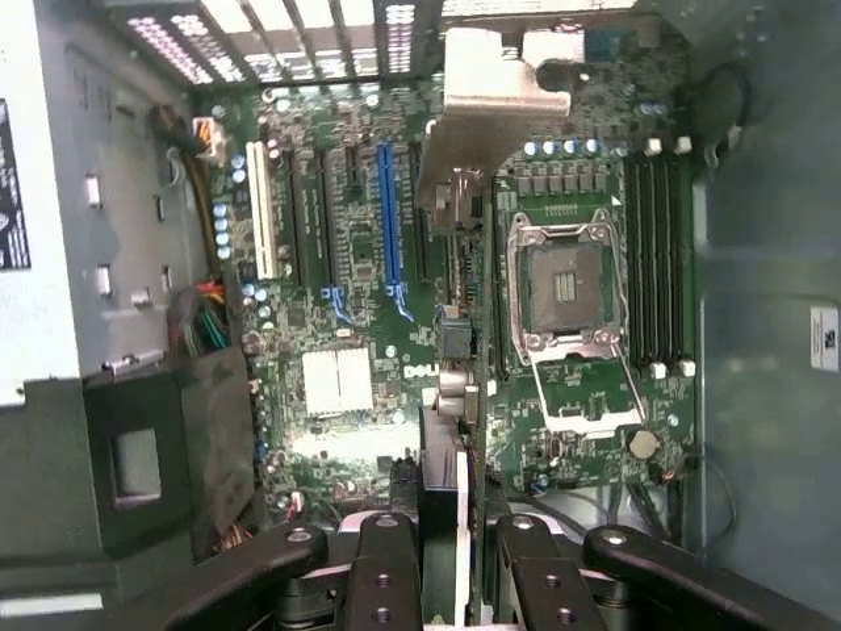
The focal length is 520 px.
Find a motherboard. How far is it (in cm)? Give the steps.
Position in the image: (363, 301)
Opposite edges: (242, 304), (690, 247)
Span in pixels = √((690 − 242)² + (304 − 247)²) = 452 px
Physical span ≈ 30.3 cm
Depth = focal length × physical span ÷ span in pixels = 520 × 30.3 ÷ 452 = 34.9 cm
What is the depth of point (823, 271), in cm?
24.3
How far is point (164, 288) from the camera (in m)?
0.281
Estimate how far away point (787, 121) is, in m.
0.260
